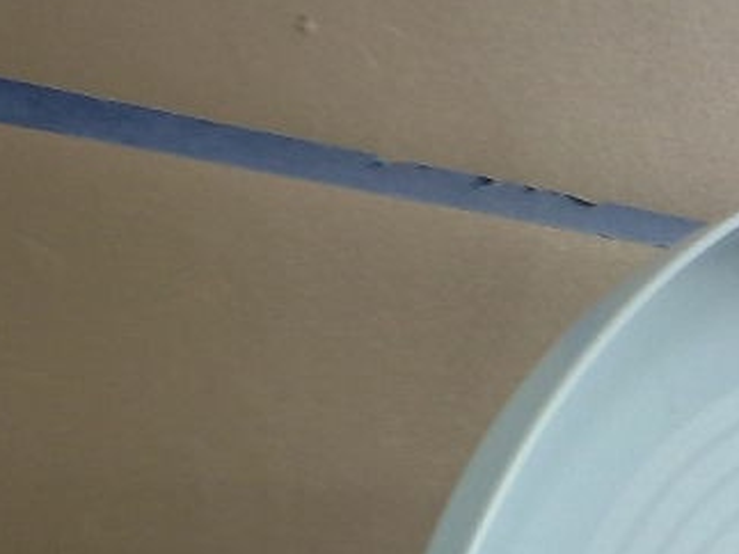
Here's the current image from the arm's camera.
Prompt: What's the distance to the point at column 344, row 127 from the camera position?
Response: It's 10.6 in away.

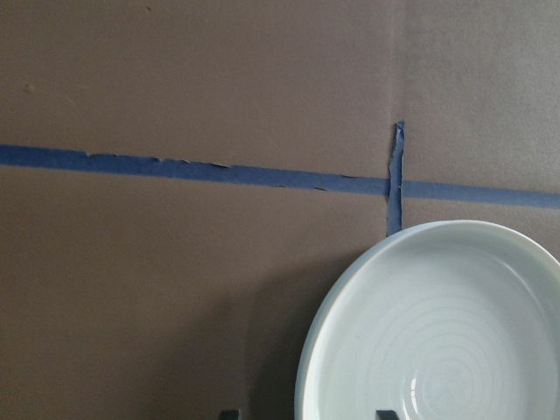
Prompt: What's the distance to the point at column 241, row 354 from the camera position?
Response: It's 8.8 in away.

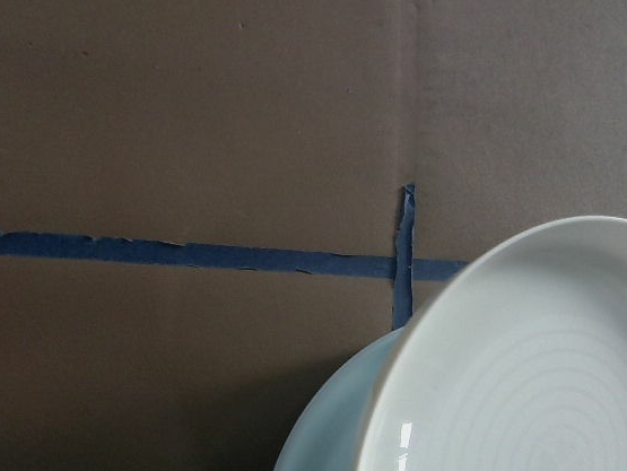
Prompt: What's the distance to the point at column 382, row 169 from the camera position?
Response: It's 9.7 in away.

